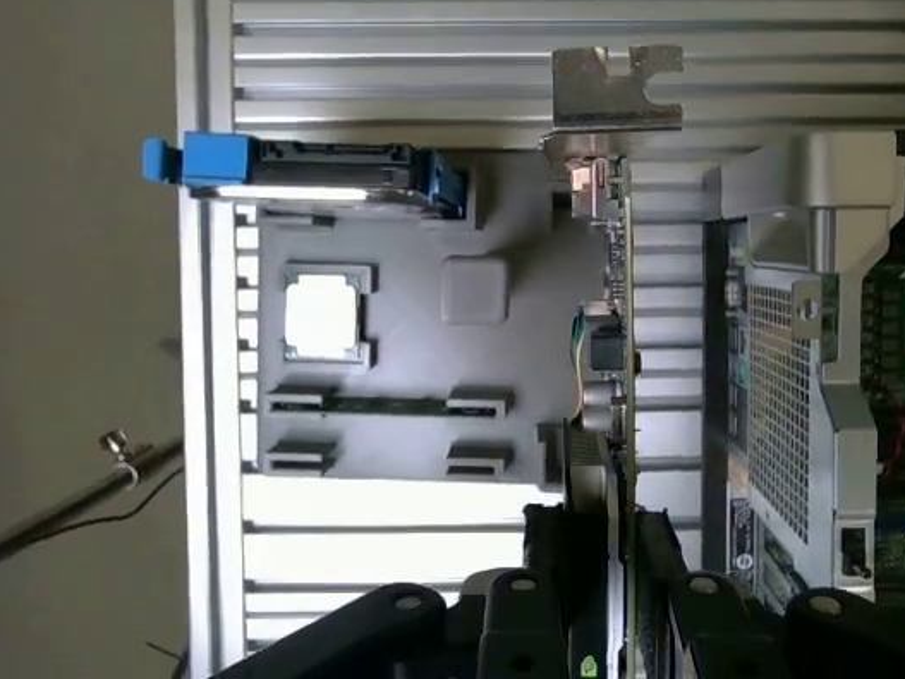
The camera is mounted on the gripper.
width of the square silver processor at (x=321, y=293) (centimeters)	4.6
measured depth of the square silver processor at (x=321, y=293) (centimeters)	41.2
